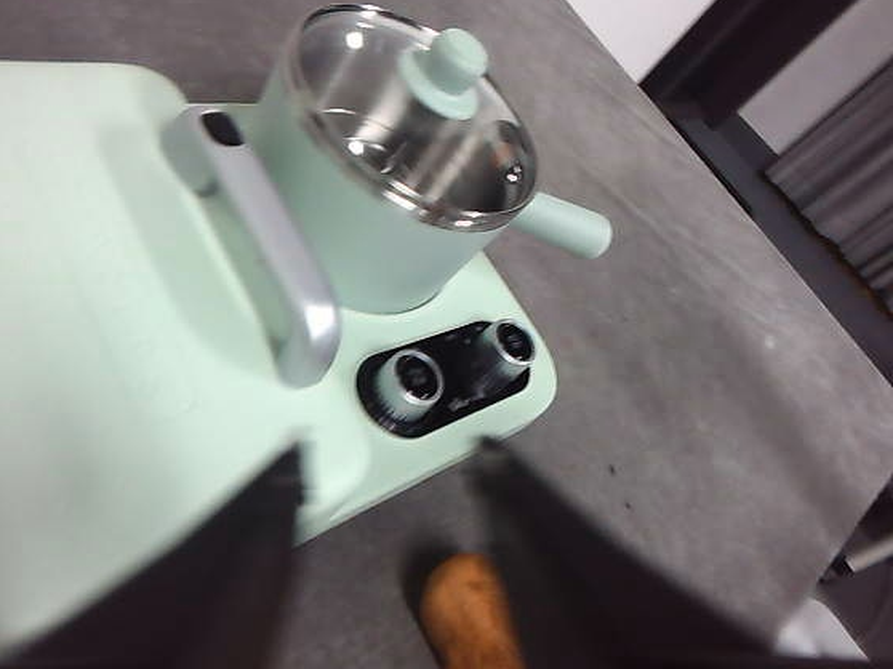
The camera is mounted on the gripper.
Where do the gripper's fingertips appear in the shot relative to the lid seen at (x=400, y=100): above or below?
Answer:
below
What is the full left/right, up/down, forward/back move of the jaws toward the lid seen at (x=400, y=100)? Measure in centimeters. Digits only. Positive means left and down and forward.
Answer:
[0, -3, 29]
